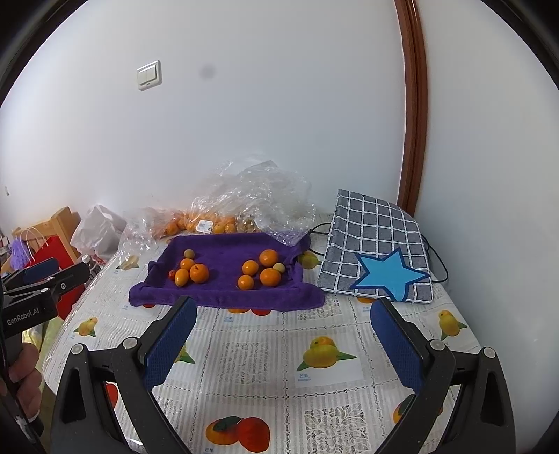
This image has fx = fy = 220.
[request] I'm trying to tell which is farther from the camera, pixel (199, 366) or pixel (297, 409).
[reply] pixel (199, 366)
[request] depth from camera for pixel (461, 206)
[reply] 39.2 cm
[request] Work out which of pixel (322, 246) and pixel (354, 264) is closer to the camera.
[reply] pixel (354, 264)
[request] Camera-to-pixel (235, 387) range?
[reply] 24.4 cm
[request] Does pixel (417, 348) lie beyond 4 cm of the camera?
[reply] yes
